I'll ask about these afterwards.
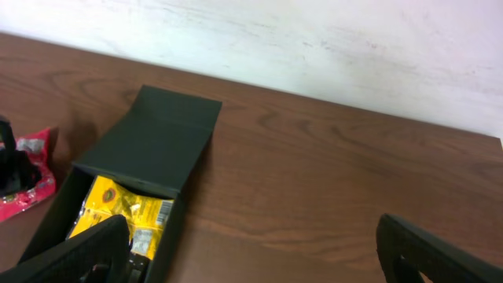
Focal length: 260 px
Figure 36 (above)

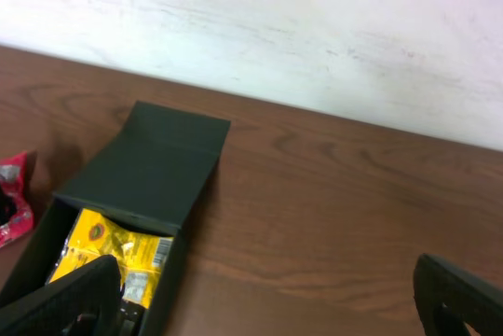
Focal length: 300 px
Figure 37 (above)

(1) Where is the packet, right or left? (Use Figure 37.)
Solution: left
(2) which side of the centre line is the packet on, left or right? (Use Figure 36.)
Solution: left
